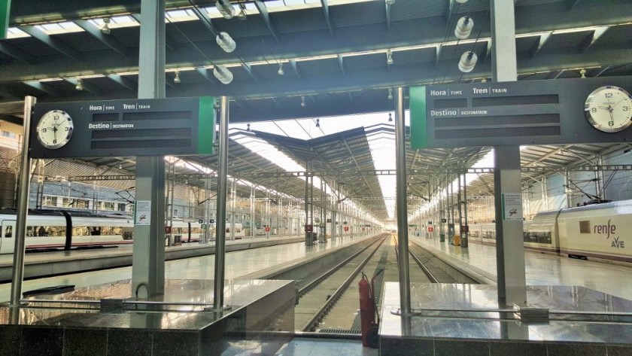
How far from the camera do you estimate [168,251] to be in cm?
2233

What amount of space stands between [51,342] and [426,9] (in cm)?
894

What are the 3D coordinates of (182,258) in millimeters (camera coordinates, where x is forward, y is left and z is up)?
(23094, 7799, -4702)

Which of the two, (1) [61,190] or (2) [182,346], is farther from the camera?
(1) [61,190]

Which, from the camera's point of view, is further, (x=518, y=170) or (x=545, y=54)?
(x=545, y=54)

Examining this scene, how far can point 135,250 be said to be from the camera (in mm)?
4930

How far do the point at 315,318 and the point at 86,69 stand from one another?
891cm

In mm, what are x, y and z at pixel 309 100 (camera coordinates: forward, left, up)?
(13555, 219, 2656)

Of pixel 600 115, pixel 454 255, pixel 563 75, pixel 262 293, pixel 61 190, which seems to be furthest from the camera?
pixel 61 190

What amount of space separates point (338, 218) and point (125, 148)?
170 ft

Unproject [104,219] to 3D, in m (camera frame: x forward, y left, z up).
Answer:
(25.00, 13.39, -2.62)

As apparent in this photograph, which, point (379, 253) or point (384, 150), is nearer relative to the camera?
point (384, 150)

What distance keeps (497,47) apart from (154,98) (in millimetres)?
4050

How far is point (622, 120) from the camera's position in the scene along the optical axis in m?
3.86

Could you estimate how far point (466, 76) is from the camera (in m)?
11.1

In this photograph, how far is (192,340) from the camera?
3059 millimetres

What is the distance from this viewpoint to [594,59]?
1001cm

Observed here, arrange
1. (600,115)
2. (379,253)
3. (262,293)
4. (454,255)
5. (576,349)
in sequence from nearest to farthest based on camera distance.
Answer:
(576,349), (600,115), (262,293), (454,255), (379,253)

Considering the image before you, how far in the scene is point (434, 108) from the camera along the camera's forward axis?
4.08m

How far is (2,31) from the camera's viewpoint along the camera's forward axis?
13.2 ft

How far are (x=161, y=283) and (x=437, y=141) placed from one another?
146 inches

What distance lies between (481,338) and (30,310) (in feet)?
13.8

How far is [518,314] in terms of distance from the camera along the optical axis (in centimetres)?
360
